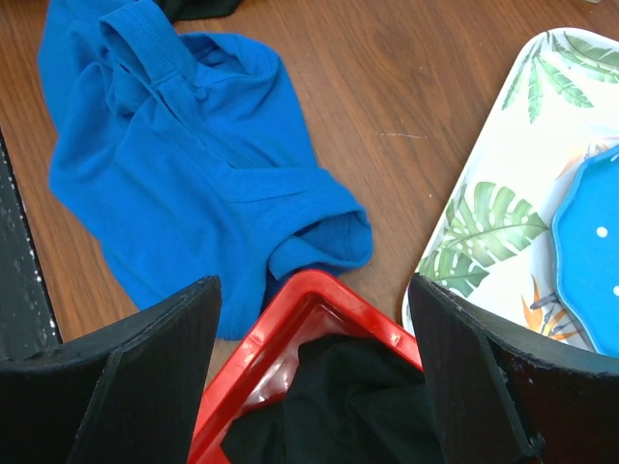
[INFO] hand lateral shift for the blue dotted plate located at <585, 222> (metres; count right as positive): 0.21
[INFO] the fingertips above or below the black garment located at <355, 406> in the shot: above
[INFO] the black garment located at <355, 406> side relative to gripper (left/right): right
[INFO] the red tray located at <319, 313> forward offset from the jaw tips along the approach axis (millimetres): 64
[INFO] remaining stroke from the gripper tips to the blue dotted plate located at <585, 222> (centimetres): 11
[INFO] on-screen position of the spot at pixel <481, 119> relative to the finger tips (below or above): above
